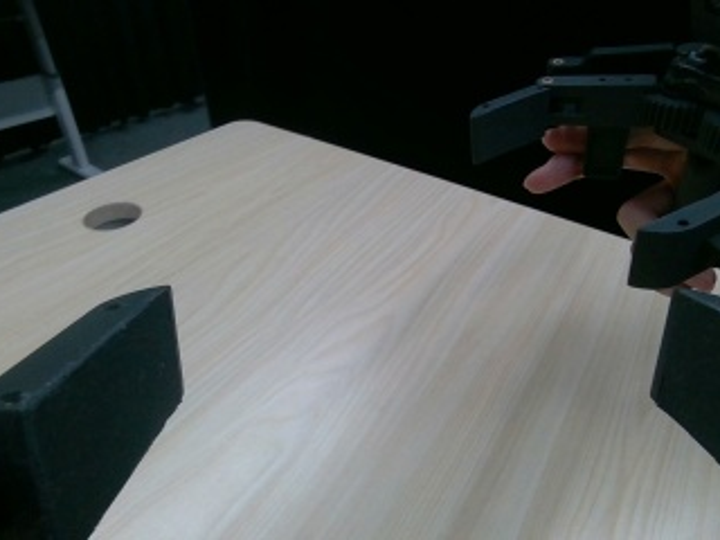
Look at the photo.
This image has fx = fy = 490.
The scene depth at pixel (75, 136) is 6 ft.
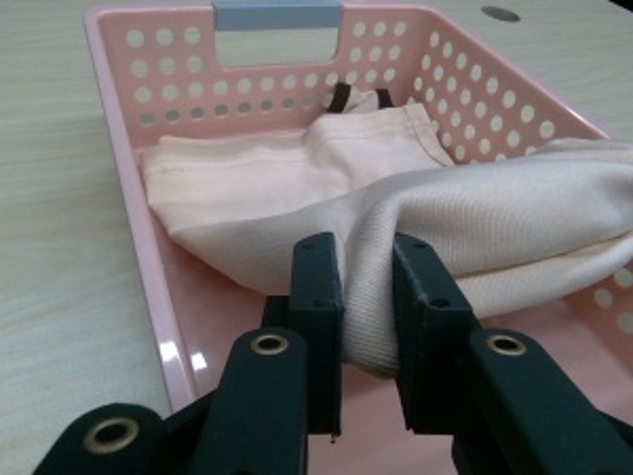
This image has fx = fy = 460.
The scene depth at pixel (279, 193) is 1 ft.
